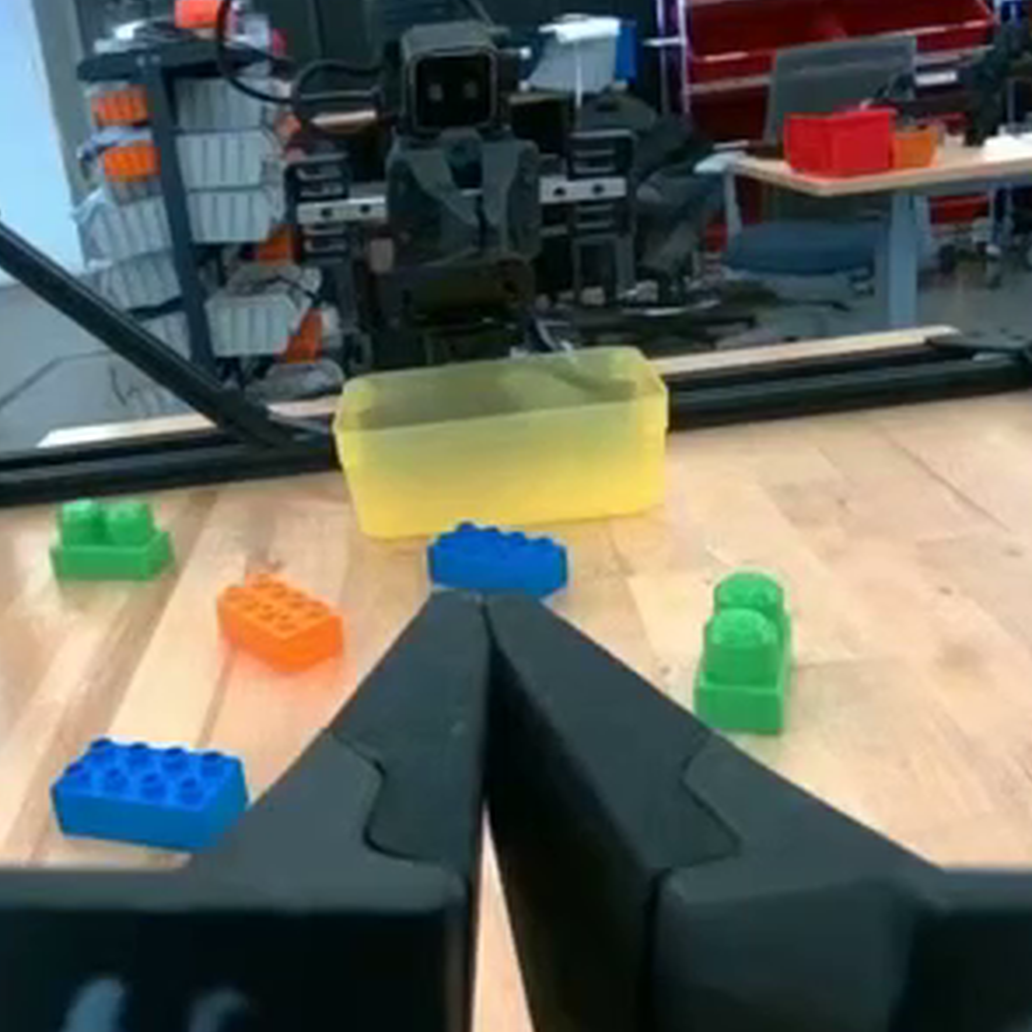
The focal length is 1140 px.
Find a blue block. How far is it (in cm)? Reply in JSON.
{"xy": [141, 795], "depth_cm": 39.5}
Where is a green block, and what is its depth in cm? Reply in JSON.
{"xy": [113, 550], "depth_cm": 62.8}
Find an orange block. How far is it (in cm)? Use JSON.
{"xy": [274, 620], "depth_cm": 50.8}
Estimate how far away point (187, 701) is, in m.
0.49
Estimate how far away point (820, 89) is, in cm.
271.0
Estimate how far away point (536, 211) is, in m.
0.57
